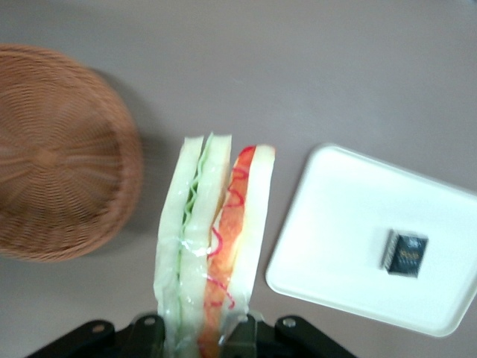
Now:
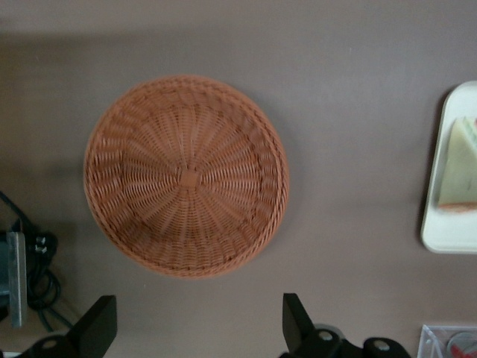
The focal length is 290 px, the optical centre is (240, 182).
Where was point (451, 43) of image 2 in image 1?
[327, 105]
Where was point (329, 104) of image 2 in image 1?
[207, 125]
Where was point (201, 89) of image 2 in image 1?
[67, 72]
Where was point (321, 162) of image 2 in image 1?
hidden
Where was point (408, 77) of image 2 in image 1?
[285, 123]
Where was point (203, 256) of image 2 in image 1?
[41, 239]
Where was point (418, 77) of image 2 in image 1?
[294, 125]
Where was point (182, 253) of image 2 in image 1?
[20, 231]
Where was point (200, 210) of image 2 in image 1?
[52, 192]
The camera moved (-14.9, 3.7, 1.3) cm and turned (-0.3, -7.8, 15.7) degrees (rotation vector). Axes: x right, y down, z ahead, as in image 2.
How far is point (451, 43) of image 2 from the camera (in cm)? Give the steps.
Same point in image 1: (327, 105)
Lens distortion: small
With the camera's turn undone = (327, 105) rotated by (0.3, 7.8, -15.7) degrees = (346, 73)
Parallax in x = 346 - 451 = -105 px
Pixels from centre = 346 - 240 = 106 px
Depth = (focal length * move right - pixels from centre * move ahead) / parallax = (290 * (-14.9) - 106 * 1.3) / (-105) = (-4321 - 137.8) / (-105) = -4458.8 / (-105) = 42.5 cm
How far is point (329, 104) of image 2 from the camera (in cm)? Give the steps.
Same point in image 1: (207, 125)
Lens distortion: small
With the camera's turn undone = (207, 125) rotated by (0.3, 7.8, -15.7) degrees = (232, 130)
Parallax in x = 232 - 329 = -97 px
Pixels from centre = 232 - 240 = -8 px
Depth = (focal length * move right - pixels from centre * move ahead) / parallax = (290 * (-14.9) - (-8) * 1.3) / (-97) = (-4321 - (-10.4)) / (-97) = -4310.6 / (-97) = 44.4 cm
